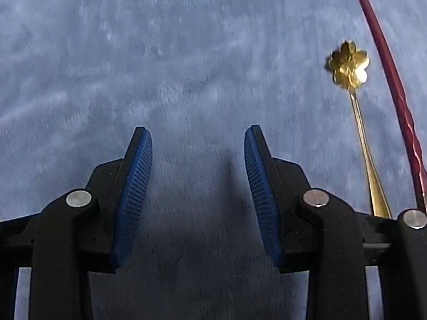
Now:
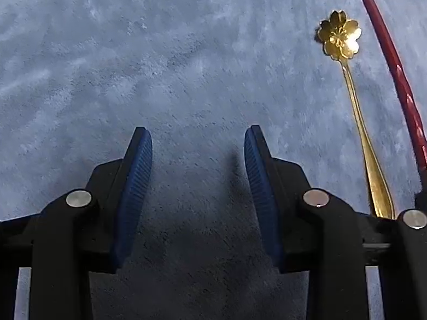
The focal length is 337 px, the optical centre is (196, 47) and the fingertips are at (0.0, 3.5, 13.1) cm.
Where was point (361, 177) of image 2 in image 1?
[365, 201]
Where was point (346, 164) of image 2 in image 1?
[352, 189]
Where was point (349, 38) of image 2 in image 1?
[358, 67]
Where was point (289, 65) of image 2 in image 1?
[300, 93]
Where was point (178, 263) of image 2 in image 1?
[190, 282]
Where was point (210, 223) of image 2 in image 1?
[221, 245]
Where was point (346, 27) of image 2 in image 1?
[356, 56]
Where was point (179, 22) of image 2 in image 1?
[194, 48]
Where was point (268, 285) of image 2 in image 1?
[273, 302]
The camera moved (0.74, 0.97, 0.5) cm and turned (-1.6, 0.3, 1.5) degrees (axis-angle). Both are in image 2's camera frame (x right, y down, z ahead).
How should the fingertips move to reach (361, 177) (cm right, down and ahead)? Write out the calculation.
In image 1: (365, 201)
Lens distortion: too large to triangulate
Estimated depth ≈ 14.4 cm
Right of the camera ≈ 8.2 cm
Down from the camera ≈ 6.5 cm
From the fingertips = (right, down, depth) − fingertips = (8.2, 6.5, 14.4) − (0.0, 3.5, 13.1) = (8.2, 3.0, 1.3) cm
Would the fingertips close on that exact spot? no
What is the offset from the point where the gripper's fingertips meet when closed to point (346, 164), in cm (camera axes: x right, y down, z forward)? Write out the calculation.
In image 1: (352, 189)
Lens distortion: too large to triangulate
Estimated depth ≈ 14.8 cm
Right of the camera ≈ 7.4 cm
Down from the camera ≈ 5.8 cm
From the fingertips = (right, down, depth) − fingertips = (7.4, 5.8, 14.8) − (0.0, 3.5, 13.1) = (7.4, 2.3, 1.7) cm
Would the fingertips close on that exact spot? no
